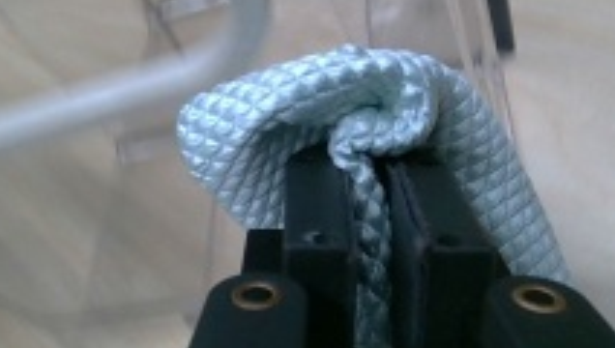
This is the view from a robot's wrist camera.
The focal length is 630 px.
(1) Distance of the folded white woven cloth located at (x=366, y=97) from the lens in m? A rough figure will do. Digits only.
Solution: 0.09
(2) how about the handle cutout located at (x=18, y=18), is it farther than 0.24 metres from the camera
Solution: Yes.
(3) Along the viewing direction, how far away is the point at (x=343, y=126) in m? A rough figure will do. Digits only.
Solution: 0.10
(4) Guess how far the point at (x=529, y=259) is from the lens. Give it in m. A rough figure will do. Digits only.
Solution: 0.11
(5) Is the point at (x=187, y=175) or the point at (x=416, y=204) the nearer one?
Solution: point at (x=416, y=204)
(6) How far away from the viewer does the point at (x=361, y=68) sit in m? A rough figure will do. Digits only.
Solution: 0.09
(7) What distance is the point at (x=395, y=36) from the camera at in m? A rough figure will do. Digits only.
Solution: 0.24
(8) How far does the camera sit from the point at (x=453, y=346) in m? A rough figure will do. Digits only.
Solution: 0.07
